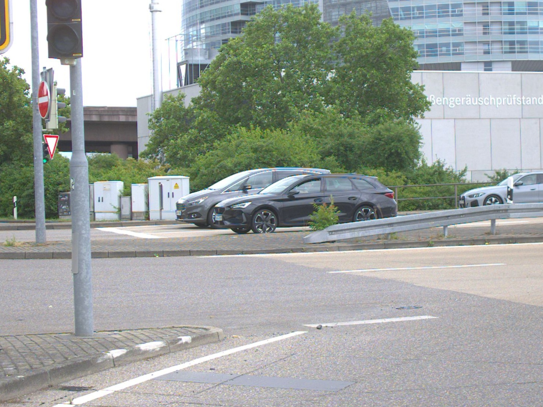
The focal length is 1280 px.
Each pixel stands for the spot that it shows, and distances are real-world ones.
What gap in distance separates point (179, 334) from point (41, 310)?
3.58 m

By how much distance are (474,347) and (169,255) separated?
497 inches

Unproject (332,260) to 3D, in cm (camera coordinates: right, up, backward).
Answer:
(106, -99, -2232)

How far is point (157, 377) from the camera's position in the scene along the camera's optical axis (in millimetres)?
9486

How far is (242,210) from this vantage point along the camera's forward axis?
30.7 m

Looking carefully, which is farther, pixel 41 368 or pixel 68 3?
pixel 68 3

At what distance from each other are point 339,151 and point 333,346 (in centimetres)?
4232

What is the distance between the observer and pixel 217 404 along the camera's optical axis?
8426 mm

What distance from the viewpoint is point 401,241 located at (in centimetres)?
2569

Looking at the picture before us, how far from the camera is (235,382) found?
9332 millimetres

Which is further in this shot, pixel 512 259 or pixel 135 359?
pixel 512 259

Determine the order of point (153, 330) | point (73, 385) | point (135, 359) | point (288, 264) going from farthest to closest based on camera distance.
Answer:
1. point (288, 264)
2. point (153, 330)
3. point (135, 359)
4. point (73, 385)

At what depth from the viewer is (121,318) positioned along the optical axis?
46.0 ft

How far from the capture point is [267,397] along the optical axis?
8723mm

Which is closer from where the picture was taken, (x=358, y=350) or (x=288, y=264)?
(x=358, y=350)

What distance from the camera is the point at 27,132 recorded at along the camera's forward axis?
186ft

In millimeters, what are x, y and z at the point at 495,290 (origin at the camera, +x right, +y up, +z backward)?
(2888, -1112, -16558)

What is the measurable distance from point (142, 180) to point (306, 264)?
104 feet

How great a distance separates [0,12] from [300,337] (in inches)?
164

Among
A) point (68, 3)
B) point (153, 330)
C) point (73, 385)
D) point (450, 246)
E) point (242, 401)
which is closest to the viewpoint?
point (242, 401)

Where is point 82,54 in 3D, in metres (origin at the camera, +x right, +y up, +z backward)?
(-1.59, 1.25, -10.76)

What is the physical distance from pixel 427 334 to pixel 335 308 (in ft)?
8.10

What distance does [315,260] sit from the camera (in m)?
22.4
